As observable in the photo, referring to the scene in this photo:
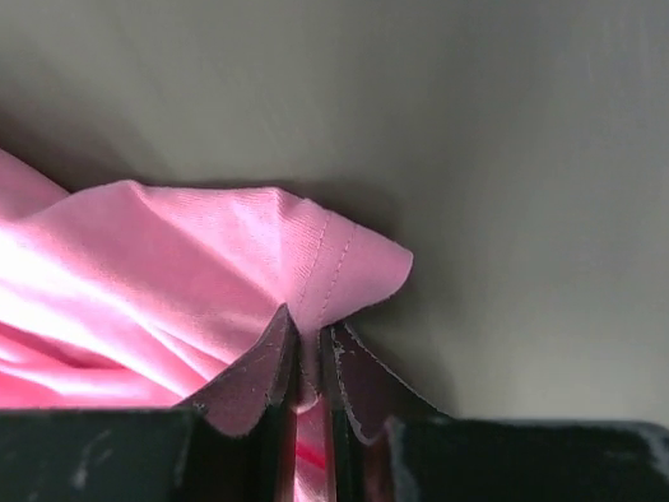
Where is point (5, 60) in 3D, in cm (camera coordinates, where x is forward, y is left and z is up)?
(12.8, 8.7, 5.0)

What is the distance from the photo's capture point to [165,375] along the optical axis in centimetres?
15.3

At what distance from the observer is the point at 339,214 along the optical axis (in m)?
0.123

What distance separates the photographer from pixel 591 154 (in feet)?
0.324

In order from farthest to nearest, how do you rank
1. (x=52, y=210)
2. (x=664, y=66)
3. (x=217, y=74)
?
(x=52, y=210) → (x=217, y=74) → (x=664, y=66)

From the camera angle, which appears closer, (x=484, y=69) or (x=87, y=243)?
(x=484, y=69)

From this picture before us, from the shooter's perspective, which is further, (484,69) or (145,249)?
(145,249)

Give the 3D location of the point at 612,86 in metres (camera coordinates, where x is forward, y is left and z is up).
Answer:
(0.090, -0.050, 0.030)

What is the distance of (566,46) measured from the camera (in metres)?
0.088

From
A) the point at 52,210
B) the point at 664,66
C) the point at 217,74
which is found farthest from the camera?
the point at 52,210

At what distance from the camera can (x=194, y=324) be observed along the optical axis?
0.454 ft

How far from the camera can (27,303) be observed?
0.492 feet

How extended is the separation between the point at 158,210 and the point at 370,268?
6.0 centimetres

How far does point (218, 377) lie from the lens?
8.8 cm

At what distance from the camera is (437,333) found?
14.3 cm

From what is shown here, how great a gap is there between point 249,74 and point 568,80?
65 millimetres

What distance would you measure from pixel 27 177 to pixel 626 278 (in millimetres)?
160

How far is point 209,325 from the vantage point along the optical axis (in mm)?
139

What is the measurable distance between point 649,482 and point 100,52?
131 mm

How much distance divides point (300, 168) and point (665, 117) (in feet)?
0.248

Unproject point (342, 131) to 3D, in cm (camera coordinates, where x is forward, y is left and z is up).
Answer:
(11.2, -0.2, 2.7)

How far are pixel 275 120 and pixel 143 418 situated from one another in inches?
3.63

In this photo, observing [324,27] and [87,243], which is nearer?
[324,27]
